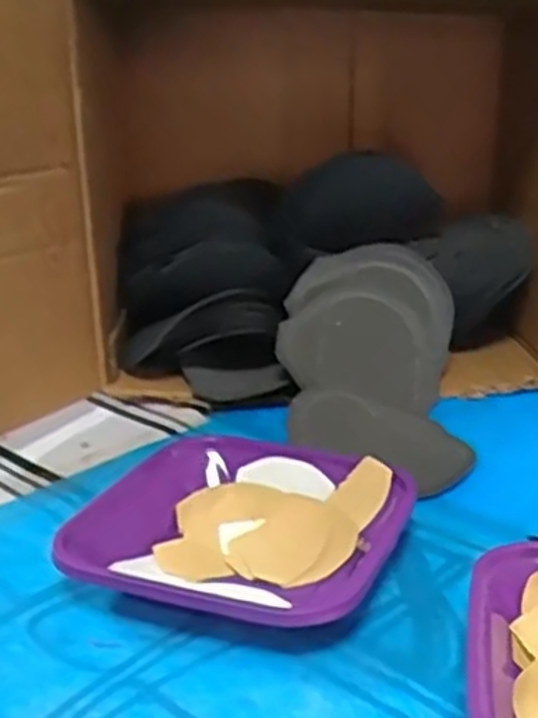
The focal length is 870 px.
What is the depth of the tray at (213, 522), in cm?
54.2
